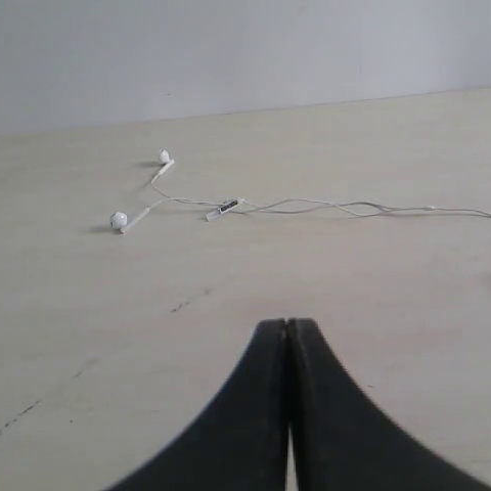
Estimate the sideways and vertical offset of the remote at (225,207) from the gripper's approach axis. To line the gripper up with the remote at (225,207) in its own frame, it should move 55 millimetres to the left and 84 millimetres down.
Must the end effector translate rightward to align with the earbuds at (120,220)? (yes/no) No.
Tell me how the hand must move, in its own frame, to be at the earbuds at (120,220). Using the gripper's own axes, the move from the fingertips to the earbuds at (120,220) is 148 millimetres to the left, 88 millimetres down and 332 millimetres forward.
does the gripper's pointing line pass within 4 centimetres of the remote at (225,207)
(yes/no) No.
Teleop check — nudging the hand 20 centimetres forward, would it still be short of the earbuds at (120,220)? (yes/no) Yes.
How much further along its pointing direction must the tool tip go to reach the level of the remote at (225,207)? Depth-wise, along the approach, the remote at (225,207) lies in front of the fingers by 359 millimetres.
